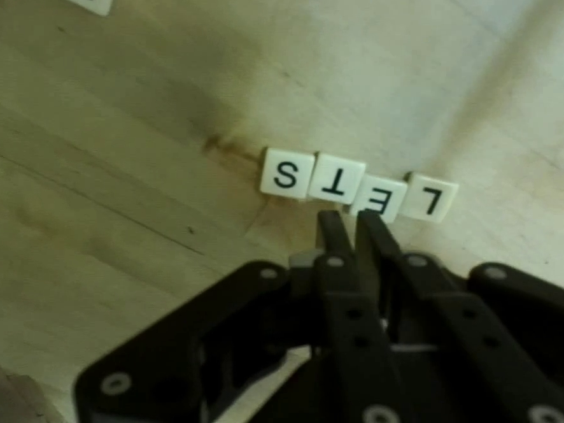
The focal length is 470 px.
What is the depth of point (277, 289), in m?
0.114
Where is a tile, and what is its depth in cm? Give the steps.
Position in the image: (338, 172)
Endpoints: (313, 174), (359, 184)
Size in the image = sqrt((359 - 313)^2 + (184 - 174)^2) = 47 px
Actual size: about 1.9 cm
Distance from the camera = focal length * actual size / size in the image = 470 * 1.9 / 47 = 19.0 cm
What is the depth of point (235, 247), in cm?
20.3
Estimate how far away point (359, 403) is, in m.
0.071
